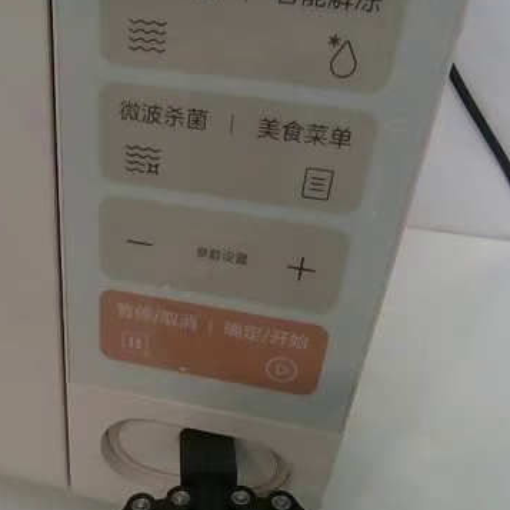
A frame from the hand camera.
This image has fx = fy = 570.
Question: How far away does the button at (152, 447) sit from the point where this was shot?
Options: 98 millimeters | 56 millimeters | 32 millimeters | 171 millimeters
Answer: 171 millimeters

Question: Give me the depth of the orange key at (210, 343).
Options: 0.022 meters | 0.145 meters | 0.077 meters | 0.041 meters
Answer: 0.145 meters

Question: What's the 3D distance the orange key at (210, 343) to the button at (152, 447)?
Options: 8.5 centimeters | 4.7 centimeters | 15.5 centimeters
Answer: 4.7 centimeters

